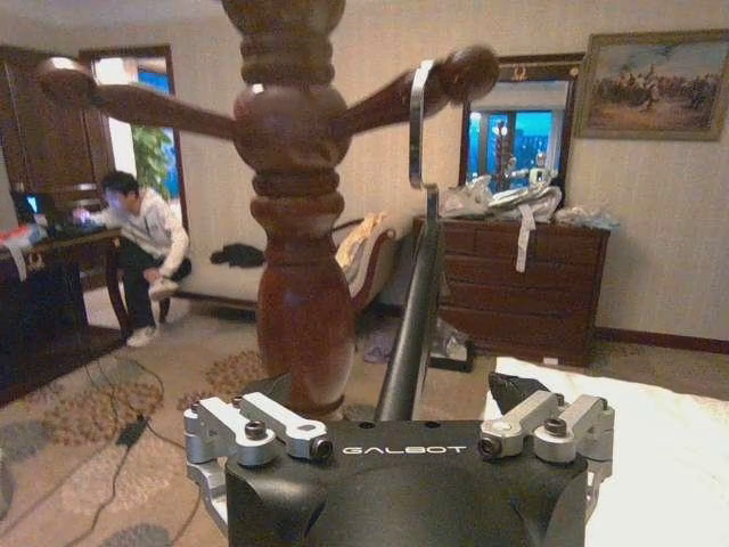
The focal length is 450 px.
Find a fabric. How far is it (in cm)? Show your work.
Location: (155, 228)
Edge pixels: (134, 241), (165, 201)
Size in pixels = √((165 - 134)² + (241 - 201)²) = 51 px
True size ≈ 34.3 cm
Distance = focal length · true size / size in pixels = 450 · 34.3 / 51 = 302.6 cm
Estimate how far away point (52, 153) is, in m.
3.81
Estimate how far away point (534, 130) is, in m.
3.03
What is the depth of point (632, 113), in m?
2.86
